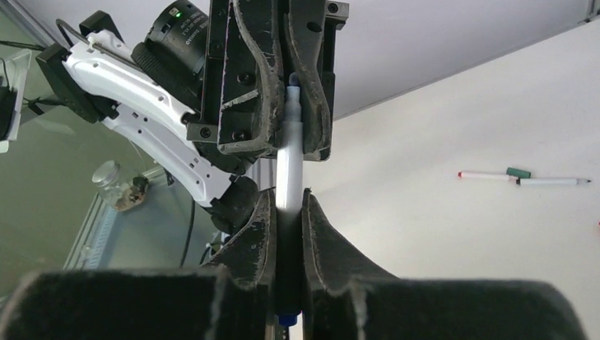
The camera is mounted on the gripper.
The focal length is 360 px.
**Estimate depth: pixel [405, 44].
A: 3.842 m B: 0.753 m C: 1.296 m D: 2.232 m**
B

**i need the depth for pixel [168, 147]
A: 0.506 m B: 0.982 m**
A

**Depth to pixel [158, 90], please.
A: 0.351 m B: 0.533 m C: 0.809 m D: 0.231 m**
A

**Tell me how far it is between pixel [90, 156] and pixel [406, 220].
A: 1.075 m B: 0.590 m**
A

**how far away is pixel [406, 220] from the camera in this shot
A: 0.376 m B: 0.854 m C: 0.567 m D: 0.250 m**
C

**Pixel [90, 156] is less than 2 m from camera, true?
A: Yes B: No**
A

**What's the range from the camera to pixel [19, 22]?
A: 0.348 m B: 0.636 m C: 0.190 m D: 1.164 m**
B

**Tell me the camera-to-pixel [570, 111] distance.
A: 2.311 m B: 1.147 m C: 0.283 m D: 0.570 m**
D

